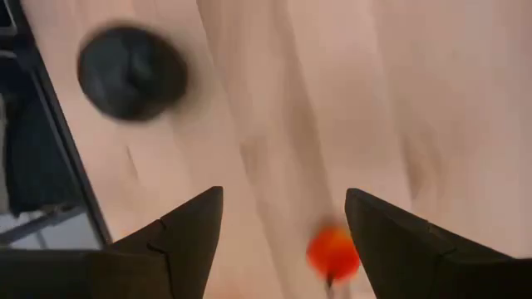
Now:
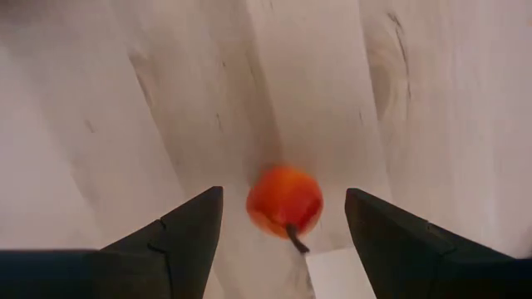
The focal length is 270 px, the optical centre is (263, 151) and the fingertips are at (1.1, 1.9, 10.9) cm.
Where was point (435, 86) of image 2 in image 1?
[464, 179]
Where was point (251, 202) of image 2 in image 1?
[309, 251]
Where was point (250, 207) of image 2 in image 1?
[308, 254]
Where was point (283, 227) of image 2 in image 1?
[326, 273]
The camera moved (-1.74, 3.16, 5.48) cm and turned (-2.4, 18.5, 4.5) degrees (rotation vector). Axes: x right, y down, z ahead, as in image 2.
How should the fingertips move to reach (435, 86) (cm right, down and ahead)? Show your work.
Same point in image 1: (464, 179)
Lens distortion: small
With the camera's turn undone = (464, 179) rotated by (2.4, -18.5, -4.5) degrees = (352, 154)
Disparity in x = 352 - 435 = -83 px
Pixels from centre = 352 - 263 = 89 px
Depth = (focal length * move right - pixels from centre * move ahead) / disparity = (270 * (-1.74) - 89 * 5.48) / (-83) = (-469.8 - 487.72) / (-83) = -957.52 / (-83) = 11.5 cm
Right of the camera = (x - centre x) * depth / focal length = (435 - 263) * 11.5 / 270 = 7.3 cm
Down from the camera = (y - centre y) * depth / focal length = (86 - 151) * 11.5 / 270 = -2.8 cm
From the fingertips = (right, down, depth) - fingertips = (7.3, -2.8, 11.5) - (1.1, 1.9, 10.9) = (6.2, -4.7, 0.6) cm
If I closed now, would that point be between the fingertips? no
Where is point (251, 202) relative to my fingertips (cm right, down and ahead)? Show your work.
Same point in image 1: (309, 251)
Lens distortion: small
With the camera's turn undone = (309, 251) rotated by (2.4, -18.5, -4.5) degrees = (228, 237)
Disparity in y = 237 - 202 = 35 px
Pixels from centre = 237 - 151 = 86 px
Depth = (focal length * move down - pixels from centre * move ahead) / disparity = (270 * 3.16 - 86 * 5.48) / 35 = (853.2 - 471.28) / 35 = 381.92 / 35 = 10.9 cm
Right of the camera = (x - centre x) * depth / focal length = (251 - 263) * 10.9 / 270 = -0.5 cm
Down from the camera = (y - centre y) * depth / focal length = (202 - 151) * 10.9 / 270 = 2.1 cm
From the fingertips = (right, down, depth) - fingertips = (-0.5, 2.1, 10.9) - (1.1, 1.9, 10.9) = (-1.6, 0.2, 0.0) cm
If I closed now, would that point be between the fingertips? yes
